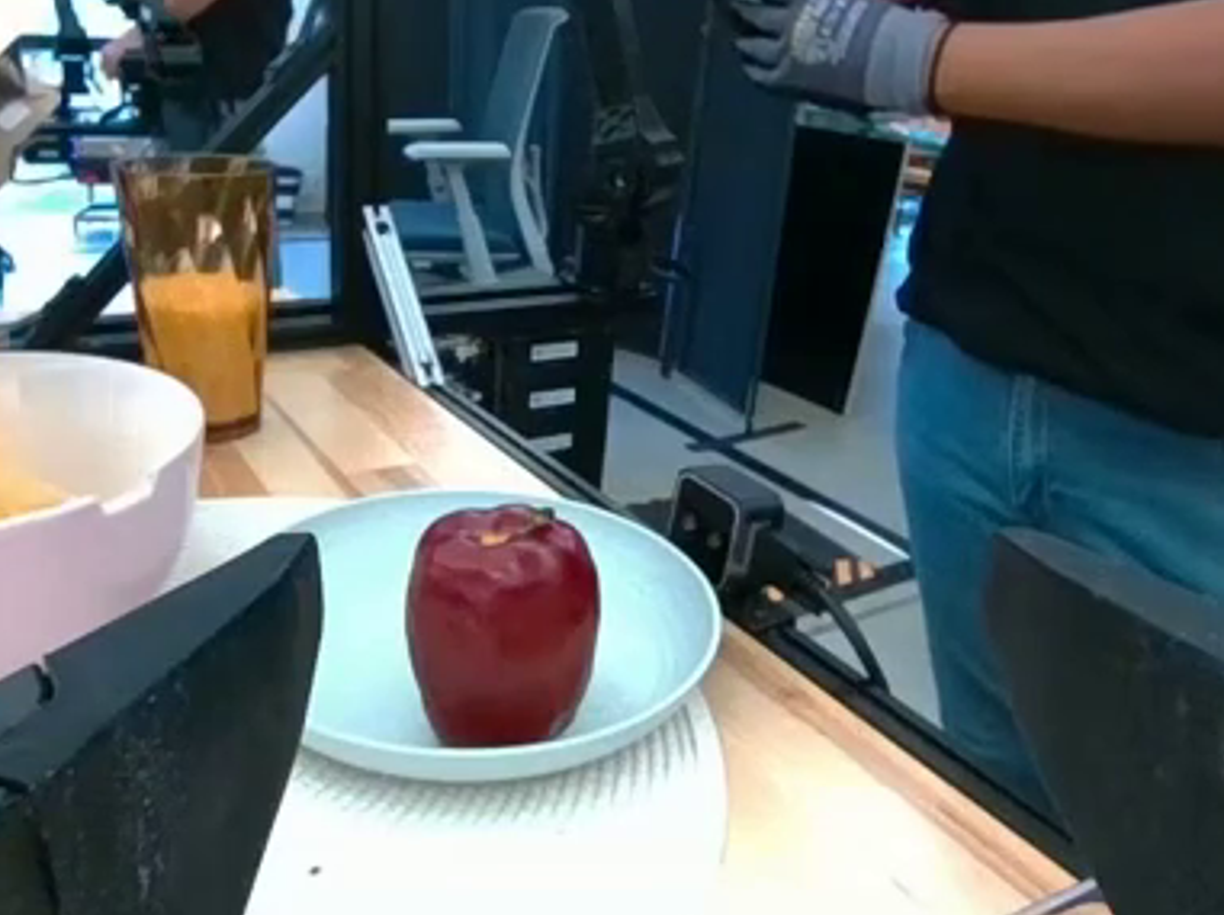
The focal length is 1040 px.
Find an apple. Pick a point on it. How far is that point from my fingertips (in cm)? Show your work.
Where the fingertips would meet: at (655, 581), depth ≈ 11.0 cm
Apple: at (502, 585), depth ≈ 32.5 cm
Ahead = object depth - fingertip depth = 32.5 - 11.0 = 21.5 cm
Right of the fingertips ≈ -2.8 cm
Down from the fingertips ≈ 3.9 cm
Distance = √(ahead² + right² + down²) = √(21.5² + (-2.8)² + 3.9²) = 22.0 cm
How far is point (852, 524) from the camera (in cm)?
276.4
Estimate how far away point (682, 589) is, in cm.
43.5
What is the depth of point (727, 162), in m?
3.33
